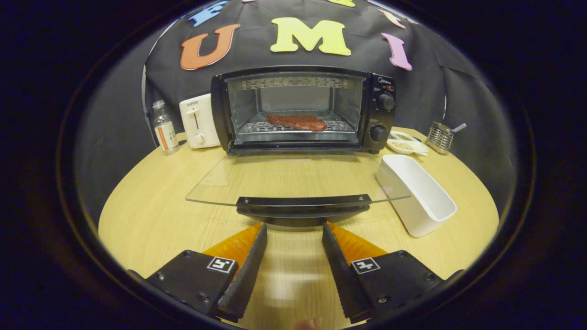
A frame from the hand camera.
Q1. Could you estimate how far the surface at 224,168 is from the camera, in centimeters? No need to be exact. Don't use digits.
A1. twenty-five centimetres

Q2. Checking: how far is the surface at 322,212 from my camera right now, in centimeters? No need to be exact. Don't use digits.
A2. thirteen centimetres

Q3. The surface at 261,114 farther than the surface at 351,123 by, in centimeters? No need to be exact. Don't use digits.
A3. thirteen centimetres

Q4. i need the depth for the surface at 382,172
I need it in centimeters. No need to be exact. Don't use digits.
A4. twenty-one centimetres

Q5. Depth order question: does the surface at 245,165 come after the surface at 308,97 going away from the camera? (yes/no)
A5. no

